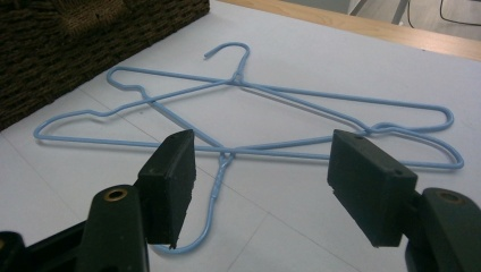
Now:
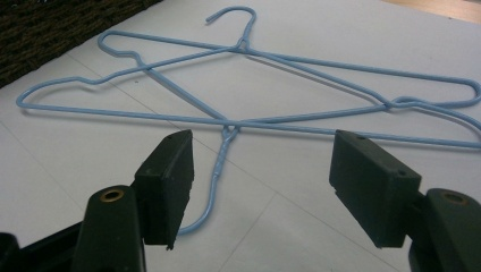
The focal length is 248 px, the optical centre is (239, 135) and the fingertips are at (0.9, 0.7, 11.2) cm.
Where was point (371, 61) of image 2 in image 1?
[353, 91]
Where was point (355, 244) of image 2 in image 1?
[339, 259]
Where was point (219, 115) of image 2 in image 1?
[216, 142]
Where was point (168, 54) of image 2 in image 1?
[170, 88]
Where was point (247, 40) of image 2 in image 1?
[241, 73]
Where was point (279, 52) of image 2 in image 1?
[270, 84]
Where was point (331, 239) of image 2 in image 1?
[318, 255]
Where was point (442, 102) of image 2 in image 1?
[417, 127]
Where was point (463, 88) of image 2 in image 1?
[436, 114]
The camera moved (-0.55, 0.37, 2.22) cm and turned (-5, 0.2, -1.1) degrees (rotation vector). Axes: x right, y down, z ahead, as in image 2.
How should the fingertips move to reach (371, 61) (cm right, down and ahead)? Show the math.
Match in image 1: (353, 91)
Lens distortion: small
Without the rotation = (353, 91) rotated by (5, -0.2, 1.1) degrees = (355, 71)
Shift in x = 355 − 371 = -16 px
Pixels from centre = 355 − 239 = 116 px
Depth = (focal length × move right − pixels from centre × move ahead) / shift = (248 × (-0.55) − 116 × 2.22) / (-16) = (-136.4 − 257.52) / (-16) = -393.92 / (-16) = 24.6 cm
Right of the camera = (x − centre x) × depth / focal length = (371 − 239) × 24.6 / 248 = 13.1 cm
Down from the camera = (y − centre y) × depth / focal length = (61 − 135) × 24.6 / 248 = -7.3 cm
From the fingertips = (right, down, depth) − fingertips = (13.1, -7.3, 24.6) − (0.9, 0.7, 11.2) = (12.2, -8.0, 13.4) cm
Between the fingers? no
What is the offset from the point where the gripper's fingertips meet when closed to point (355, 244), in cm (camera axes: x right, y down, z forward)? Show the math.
Match in image 1: (339, 259)
Lens distortion: small
Without the rotation = (339, 259) rotated by (5, -0.2, 1.1) degrees = (332, 235)
Shift in x = 332 − 355 = -23 px
Pixels from centre = 332 − 239 = 93 px
Depth = (focal length × move right − pixels from centre × move ahead) / shift = (248 × (-0.55) − 93 × 2.22) / (-23) = (-136.4 − 206.46) / (-23) = -342.86 / (-23) = 14.9 cm
Right of the camera = (x − centre x) × depth / focal length = (355 − 239) × 14.9 / 248 = 7.0 cm
Down from the camera = (y − centre y) × depth / focal length = (244 − 135) × 14.9 / 248 = 6.5 cm
From the fingertips = (right, down, depth) − fingertips = (7.0, 6.5, 14.9) − (0.9, 0.7, 11.2) = (6.1, 5.8, 3.7) cm
Between the fingers? no
